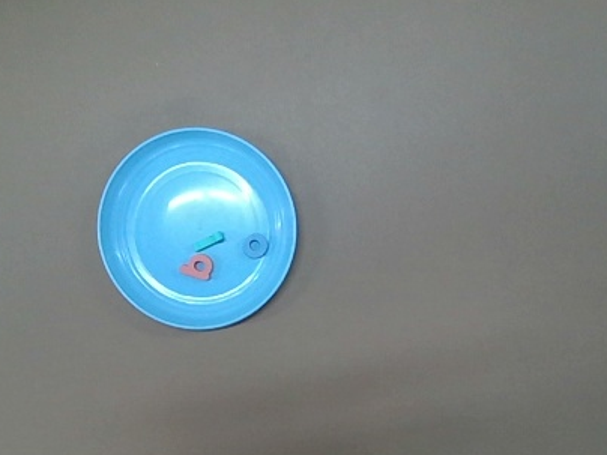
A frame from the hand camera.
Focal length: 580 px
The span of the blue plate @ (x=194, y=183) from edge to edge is 200 millimetres.
